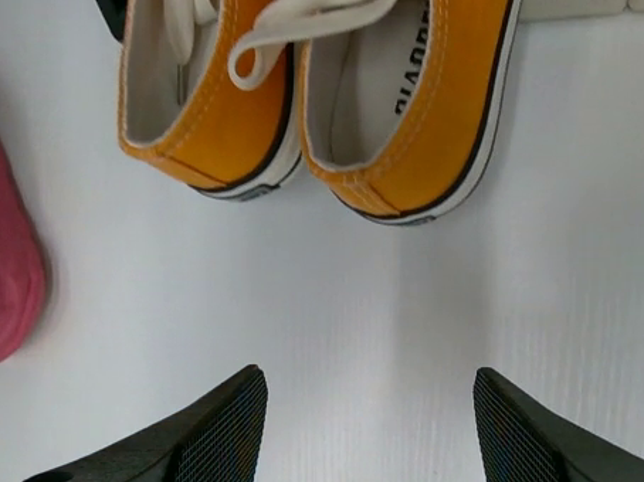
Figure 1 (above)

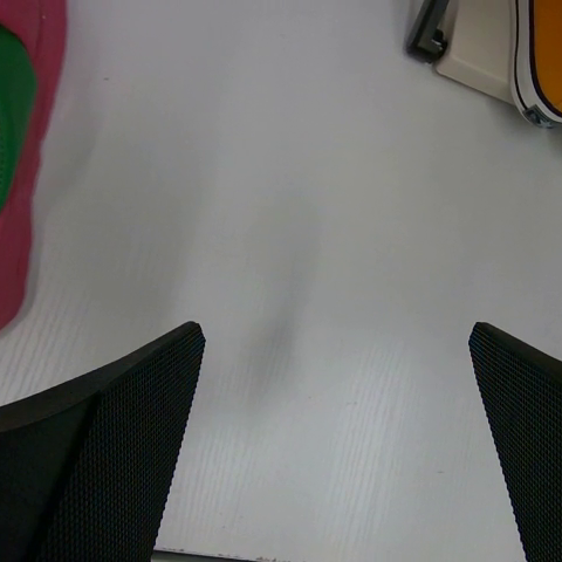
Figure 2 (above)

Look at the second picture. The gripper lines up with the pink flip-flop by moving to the left.
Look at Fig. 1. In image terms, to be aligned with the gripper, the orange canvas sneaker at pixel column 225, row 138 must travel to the right.
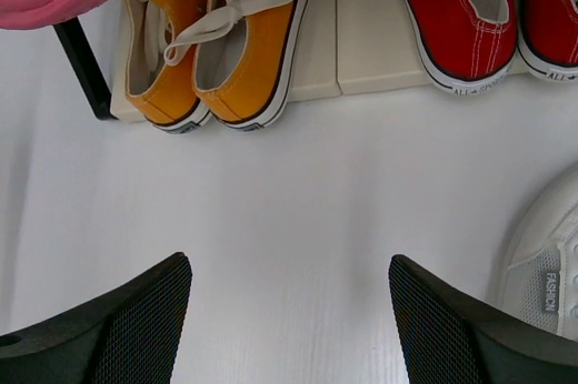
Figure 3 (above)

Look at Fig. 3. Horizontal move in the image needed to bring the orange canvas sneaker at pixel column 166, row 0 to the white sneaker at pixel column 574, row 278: right.
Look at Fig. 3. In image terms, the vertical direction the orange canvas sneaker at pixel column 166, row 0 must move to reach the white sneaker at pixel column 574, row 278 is down.
